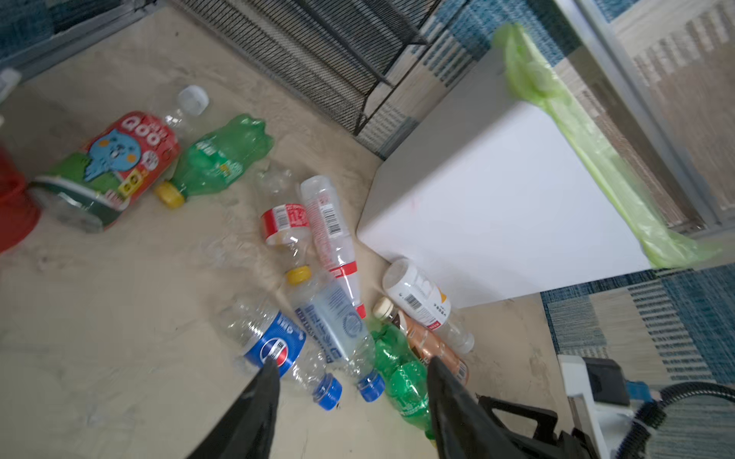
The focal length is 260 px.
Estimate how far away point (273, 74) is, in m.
0.503
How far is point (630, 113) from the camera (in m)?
0.456
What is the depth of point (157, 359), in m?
0.248
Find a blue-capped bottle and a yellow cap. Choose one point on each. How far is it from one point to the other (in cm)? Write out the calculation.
Blue-capped bottle: pixel (330, 319), depth ≈ 30.5 cm
Yellow cap: pixel (172, 198), depth ≈ 29.1 cm
Difference in the image plane ≈ 22.2 cm
Depth difference = 30.5 - 29.1 = 1.4 cm
Distance = sqrt(difference in the image plane^2 + depth difference^2) = sqrt(22.2^2 + 1.4^2) = 22.2 cm
